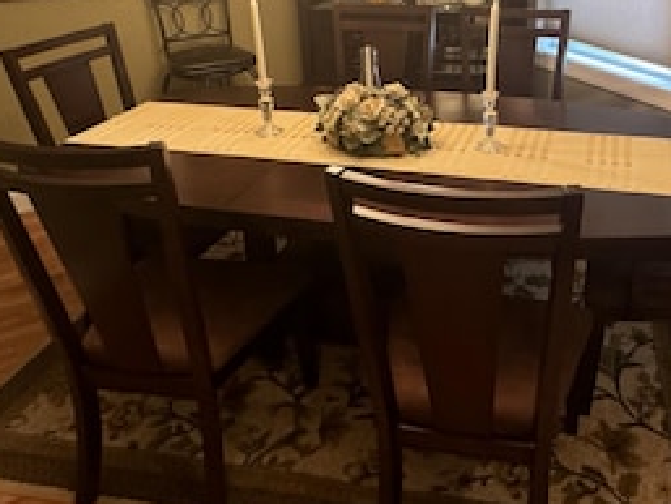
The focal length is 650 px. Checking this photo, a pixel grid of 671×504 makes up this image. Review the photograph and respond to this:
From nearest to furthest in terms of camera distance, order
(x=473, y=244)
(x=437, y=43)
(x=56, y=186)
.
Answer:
(x=473, y=244)
(x=56, y=186)
(x=437, y=43)

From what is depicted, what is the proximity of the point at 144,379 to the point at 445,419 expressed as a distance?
2.50ft

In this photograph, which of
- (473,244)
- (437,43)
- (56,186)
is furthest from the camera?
(437,43)

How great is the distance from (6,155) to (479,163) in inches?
43.6

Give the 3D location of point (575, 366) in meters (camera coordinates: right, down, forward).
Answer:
(0.62, 0.28, 1.66)

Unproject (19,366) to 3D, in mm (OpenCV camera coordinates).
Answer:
(-1027, 337, 2628)

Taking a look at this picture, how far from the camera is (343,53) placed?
102 inches

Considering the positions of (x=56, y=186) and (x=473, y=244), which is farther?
(x=56, y=186)

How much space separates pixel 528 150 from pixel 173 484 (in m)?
1.35

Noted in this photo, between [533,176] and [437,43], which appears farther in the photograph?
[437,43]

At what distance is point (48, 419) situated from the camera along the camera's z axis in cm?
238

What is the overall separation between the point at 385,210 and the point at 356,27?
5.29 feet

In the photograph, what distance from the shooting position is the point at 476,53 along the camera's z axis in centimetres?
268

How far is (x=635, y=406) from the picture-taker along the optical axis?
2.05m

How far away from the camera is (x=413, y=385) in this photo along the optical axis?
155 cm

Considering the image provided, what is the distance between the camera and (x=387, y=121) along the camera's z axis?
1.82 meters

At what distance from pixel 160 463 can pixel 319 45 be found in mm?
2409

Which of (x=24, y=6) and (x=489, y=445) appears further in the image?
(x=24, y=6)

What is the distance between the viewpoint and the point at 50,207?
59.8 inches

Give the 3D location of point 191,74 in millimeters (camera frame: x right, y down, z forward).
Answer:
(-711, -955, 3478)

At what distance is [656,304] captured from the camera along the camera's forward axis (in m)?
1.73

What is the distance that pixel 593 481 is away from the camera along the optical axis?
1.85 meters

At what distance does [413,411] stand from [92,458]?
918 mm
